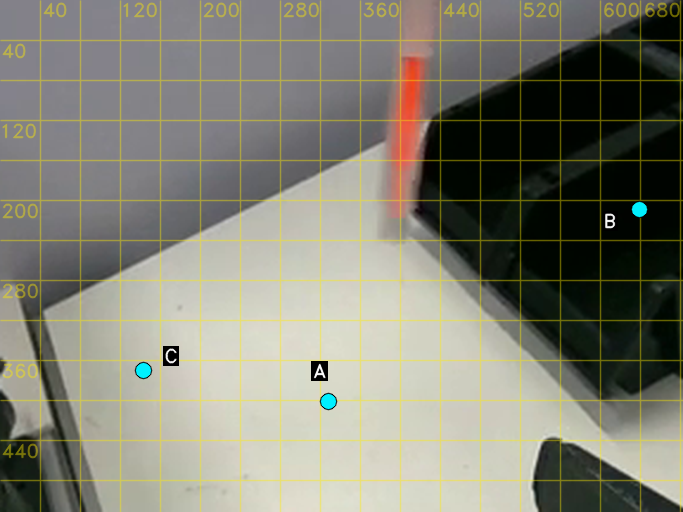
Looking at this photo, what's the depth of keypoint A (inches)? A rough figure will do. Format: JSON {"result_in": 23}
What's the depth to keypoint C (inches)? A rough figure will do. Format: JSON {"result_in": 26}
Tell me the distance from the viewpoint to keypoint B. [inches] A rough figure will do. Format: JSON {"result_in": 23}
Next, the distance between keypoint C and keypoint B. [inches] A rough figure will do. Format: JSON {"result_in": 14}
